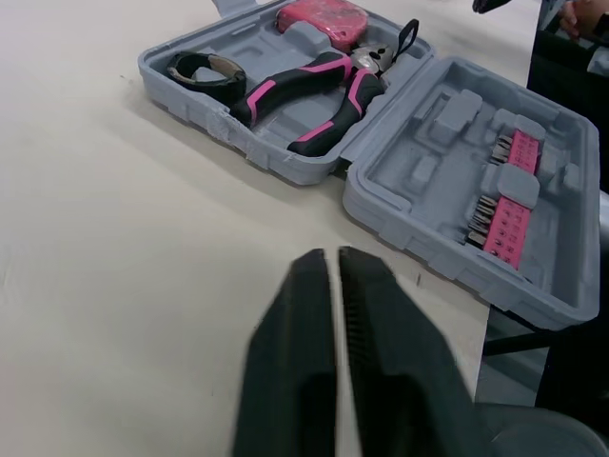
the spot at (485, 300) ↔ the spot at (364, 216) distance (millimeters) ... 67
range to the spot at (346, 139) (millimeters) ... 194
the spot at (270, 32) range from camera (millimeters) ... 267
